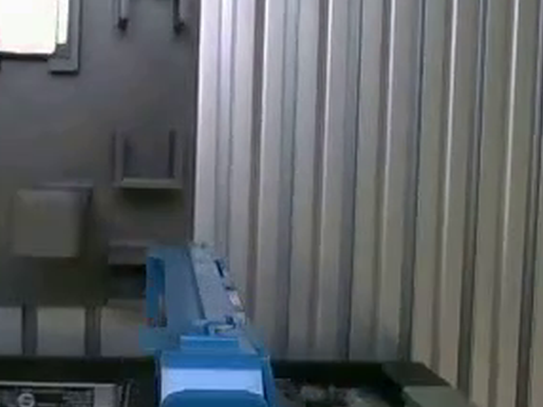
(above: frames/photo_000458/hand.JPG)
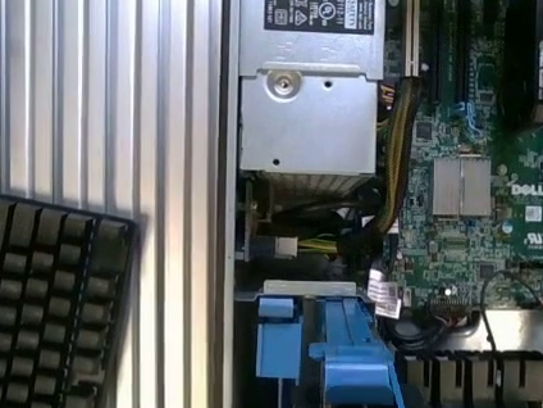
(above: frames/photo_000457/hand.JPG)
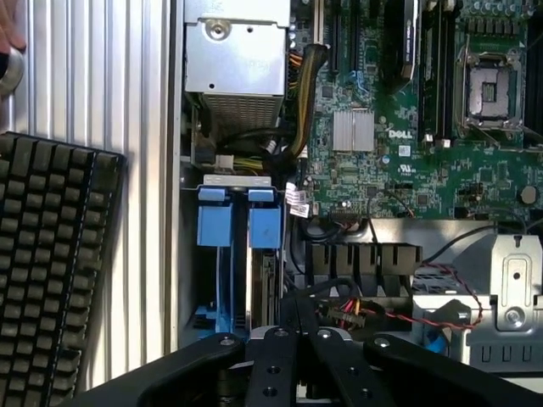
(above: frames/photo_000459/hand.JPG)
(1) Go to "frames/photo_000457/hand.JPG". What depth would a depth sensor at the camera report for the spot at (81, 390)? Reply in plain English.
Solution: 0.376 m, roughly.
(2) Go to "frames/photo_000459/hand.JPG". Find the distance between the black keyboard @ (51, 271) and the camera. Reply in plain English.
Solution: Its depth is about 0.339 m.
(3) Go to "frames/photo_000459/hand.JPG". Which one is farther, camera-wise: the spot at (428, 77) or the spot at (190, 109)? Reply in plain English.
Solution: The farther one is the spot at (428, 77).
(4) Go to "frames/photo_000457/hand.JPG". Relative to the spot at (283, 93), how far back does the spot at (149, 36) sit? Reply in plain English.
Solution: About 0.181 m further away.
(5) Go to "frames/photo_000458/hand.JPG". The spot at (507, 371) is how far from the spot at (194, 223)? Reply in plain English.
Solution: ~0.223 m
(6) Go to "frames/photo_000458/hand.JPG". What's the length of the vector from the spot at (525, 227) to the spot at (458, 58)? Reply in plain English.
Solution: Just about 0.115 m.
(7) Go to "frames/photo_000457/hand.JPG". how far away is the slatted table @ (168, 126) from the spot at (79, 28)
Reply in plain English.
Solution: It's about 0.103 m.
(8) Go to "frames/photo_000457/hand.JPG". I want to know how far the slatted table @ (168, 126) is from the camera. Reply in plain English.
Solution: About 0.416 m.
